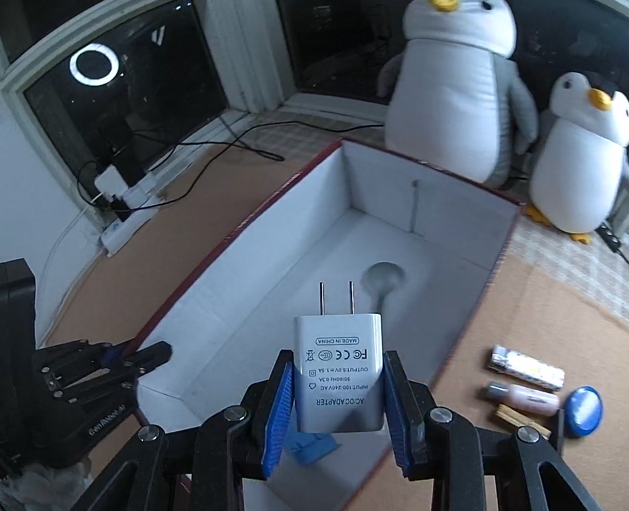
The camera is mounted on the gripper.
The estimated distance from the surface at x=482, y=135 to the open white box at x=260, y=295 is 30.2 cm.
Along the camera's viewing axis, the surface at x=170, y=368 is 22.7 cm out.
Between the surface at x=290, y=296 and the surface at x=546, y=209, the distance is 32.4 cm.
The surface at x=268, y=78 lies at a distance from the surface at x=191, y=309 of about 52.1 cm.
